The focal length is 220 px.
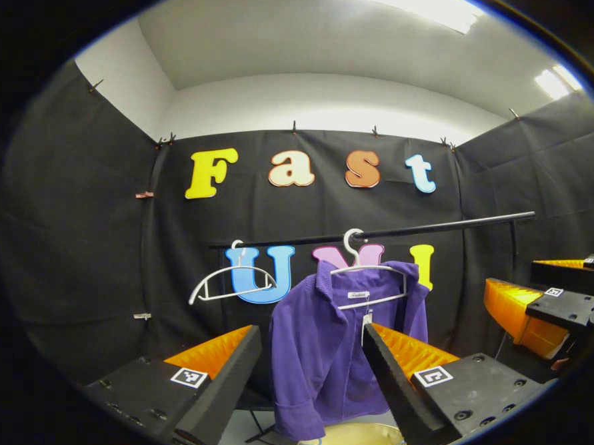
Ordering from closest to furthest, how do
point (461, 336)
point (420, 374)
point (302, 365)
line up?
1. point (420, 374)
2. point (302, 365)
3. point (461, 336)

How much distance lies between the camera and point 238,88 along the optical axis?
5.253ft

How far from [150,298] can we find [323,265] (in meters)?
1.000

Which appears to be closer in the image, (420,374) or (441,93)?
(420,374)

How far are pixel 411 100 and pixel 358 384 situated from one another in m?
2.387

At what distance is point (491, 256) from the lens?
736mm

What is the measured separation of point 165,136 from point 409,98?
7.077ft

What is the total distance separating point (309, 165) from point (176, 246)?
2.738 ft

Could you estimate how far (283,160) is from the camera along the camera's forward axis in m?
1.073

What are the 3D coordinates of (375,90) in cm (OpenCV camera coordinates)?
(73.3, -147.2, 158.7)

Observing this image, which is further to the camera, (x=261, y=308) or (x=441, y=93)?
(x=441, y=93)

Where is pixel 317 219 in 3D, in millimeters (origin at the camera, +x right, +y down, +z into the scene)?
(95, -16, 1009)

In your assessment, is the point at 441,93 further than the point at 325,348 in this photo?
Yes

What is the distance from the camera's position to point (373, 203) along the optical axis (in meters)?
1.016

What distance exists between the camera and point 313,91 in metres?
1.586

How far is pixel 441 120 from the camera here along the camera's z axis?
1.496 m

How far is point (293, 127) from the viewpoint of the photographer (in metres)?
1.156

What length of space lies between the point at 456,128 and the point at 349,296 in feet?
7.184

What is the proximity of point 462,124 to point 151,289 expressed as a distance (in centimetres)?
300.9

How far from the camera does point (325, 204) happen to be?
3.354 feet

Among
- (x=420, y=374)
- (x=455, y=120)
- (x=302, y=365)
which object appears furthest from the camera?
(x=455, y=120)

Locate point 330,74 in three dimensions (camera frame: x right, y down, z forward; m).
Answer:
(0.305, -1.724, 1.664)

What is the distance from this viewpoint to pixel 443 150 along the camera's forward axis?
3.559 ft
